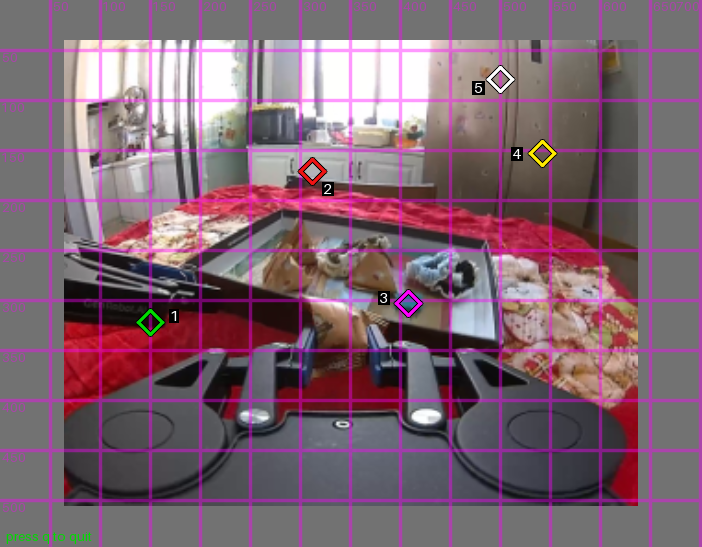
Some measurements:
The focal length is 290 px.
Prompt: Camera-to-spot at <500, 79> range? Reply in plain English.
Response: About 100.7 cm from the camera.

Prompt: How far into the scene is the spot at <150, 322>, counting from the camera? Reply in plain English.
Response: About 11.7 cm from the camera.

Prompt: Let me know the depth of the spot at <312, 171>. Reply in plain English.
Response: 193.5 cm from the camera.

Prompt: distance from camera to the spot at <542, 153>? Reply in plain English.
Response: It's about 109.1 cm away.

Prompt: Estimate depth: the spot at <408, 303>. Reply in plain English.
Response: Roughly 28.7 cm.

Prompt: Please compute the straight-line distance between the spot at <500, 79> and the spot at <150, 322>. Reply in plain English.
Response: Approximately 151.0 cm.

